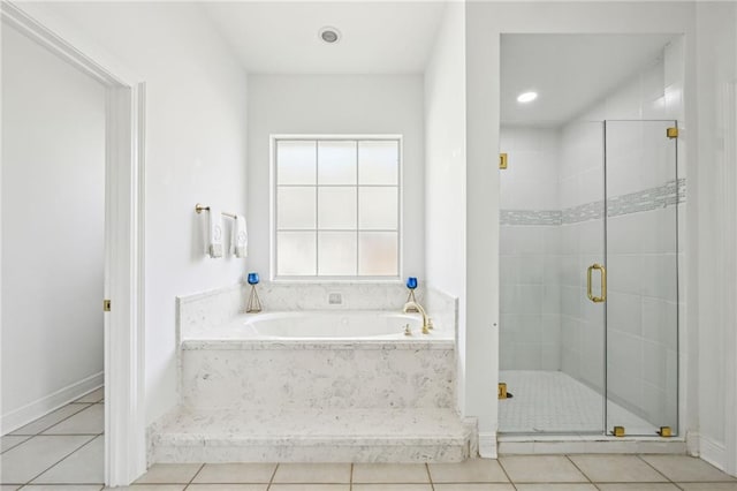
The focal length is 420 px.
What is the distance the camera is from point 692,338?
221 cm

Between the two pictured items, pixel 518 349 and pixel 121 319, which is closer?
pixel 121 319

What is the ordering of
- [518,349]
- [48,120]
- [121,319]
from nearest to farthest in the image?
[121,319]
[518,349]
[48,120]

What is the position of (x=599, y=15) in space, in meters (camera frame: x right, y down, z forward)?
(1.22, -1.21, 2.22)

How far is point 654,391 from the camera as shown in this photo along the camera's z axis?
2.33 metres

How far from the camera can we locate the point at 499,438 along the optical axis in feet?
7.30

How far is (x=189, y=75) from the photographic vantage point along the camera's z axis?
98.8 inches

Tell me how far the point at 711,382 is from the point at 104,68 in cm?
324

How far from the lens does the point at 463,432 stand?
7.09ft

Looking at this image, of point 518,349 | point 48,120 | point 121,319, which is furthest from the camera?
point 48,120

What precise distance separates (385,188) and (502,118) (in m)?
1.68

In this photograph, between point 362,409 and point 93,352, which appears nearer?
point 362,409

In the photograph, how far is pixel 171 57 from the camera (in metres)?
2.29

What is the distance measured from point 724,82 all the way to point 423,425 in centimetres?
233

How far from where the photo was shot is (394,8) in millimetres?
2695

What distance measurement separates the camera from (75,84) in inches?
119

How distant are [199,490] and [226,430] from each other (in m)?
0.34

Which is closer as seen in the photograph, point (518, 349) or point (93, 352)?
point (518, 349)

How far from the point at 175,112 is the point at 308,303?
1879 mm

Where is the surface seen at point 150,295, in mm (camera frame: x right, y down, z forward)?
(-1081, 248, 2082)

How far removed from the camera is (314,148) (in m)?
3.87

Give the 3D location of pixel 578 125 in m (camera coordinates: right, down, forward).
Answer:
(1.22, -0.70, 2.44)

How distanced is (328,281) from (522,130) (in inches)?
79.8
